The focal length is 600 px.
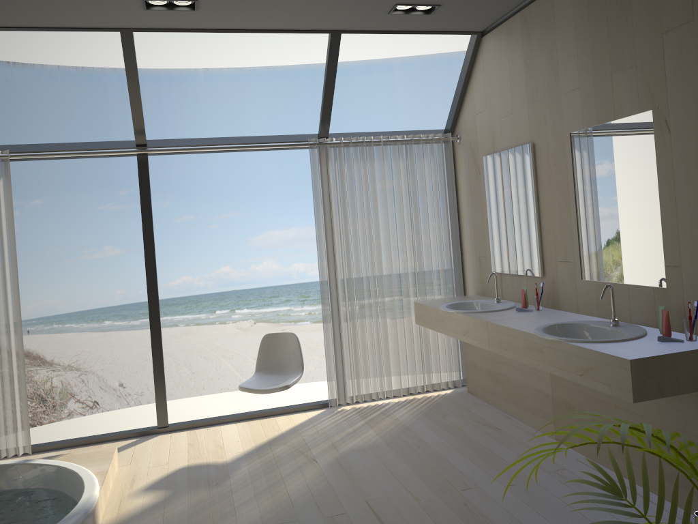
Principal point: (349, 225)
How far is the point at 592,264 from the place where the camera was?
3.44 metres

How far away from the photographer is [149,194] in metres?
4.45

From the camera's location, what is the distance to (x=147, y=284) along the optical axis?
14.5 ft

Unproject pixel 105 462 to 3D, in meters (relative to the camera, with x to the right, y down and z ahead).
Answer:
(-1.43, 1.40, 3.55)

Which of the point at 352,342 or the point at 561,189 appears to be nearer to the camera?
the point at 561,189

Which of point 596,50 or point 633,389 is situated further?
point 596,50

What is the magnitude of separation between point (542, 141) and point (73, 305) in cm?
1233

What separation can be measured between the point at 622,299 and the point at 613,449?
783 mm

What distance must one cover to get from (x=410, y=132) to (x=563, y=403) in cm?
245

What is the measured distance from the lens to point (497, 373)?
171 inches

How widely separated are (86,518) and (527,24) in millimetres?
3729

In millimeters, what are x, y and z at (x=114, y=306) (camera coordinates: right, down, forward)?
(-5381, 1853, 13828)

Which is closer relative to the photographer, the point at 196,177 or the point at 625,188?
the point at 625,188

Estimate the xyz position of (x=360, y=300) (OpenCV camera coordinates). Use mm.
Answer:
(93, 585, 4721)

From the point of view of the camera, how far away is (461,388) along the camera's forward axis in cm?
498

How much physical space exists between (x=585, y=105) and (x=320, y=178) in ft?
6.74

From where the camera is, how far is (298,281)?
14.9 m

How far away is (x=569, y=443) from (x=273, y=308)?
1379cm

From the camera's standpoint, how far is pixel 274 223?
14.8m

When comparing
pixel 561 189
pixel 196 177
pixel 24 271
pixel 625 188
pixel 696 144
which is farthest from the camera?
pixel 196 177

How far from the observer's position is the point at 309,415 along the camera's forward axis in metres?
4.58

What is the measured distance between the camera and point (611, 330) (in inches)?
120

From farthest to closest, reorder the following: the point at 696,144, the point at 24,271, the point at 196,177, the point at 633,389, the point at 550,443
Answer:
1. the point at 196,177
2. the point at 24,271
3. the point at 696,144
4. the point at 633,389
5. the point at 550,443
